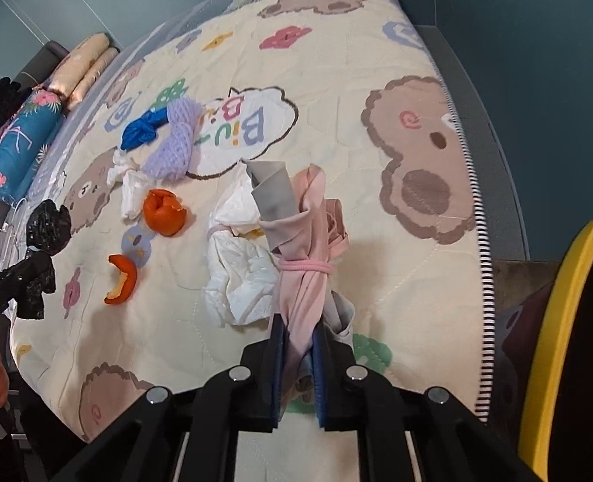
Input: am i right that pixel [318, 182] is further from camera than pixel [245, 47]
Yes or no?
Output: No.
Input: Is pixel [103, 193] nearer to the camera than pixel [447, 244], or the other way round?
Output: The closer one is pixel [447, 244].
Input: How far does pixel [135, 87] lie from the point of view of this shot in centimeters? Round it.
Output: Depth: 50cm.
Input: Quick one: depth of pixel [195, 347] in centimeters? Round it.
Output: The depth is 19cm.
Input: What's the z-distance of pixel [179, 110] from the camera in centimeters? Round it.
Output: The camera is 29cm from pixel [179, 110].
